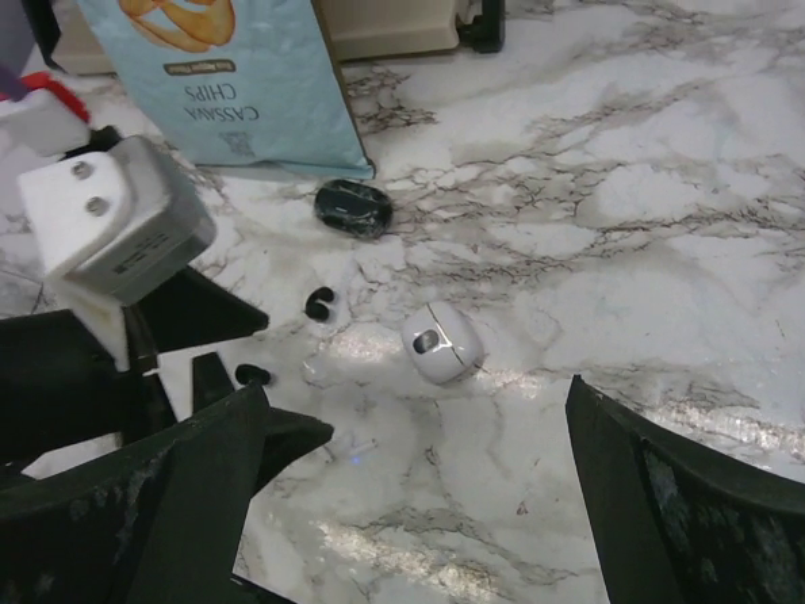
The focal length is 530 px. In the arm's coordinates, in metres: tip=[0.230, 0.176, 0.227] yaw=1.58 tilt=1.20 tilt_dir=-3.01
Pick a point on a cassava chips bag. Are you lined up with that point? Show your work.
Cassava chips bag: pixel (230, 81)
Going straight down, the gripper lands at: (529, 453)
Offset right in the image ≈ -0.179 m
Offset up in the image ≈ 0.255 m
Image right, in the arm's axes = (cos(yaw), sin(yaw)) = (cos(1.58), sin(1.58)) = (-0.009, 1.000)
Image up, in the arm's axes = (-sin(yaw), cos(yaw)) = (-1.000, -0.009)
Move = offset right · image right + offset up · image up = -0.179 · (-0.009, 1.000) + 0.255 · (-1.000, -0.009) = (-0.253, -0.181) m
New position = tip + move = (0.230, 0.176) + (-0.253, -0.181) = (-0.023, -0.005) m
Length of the move = √((-0.253)² + (-0.181)²) = 0.311 m
Lined up (within 0.02 m)? 0.311 ≥ 0.02, so no
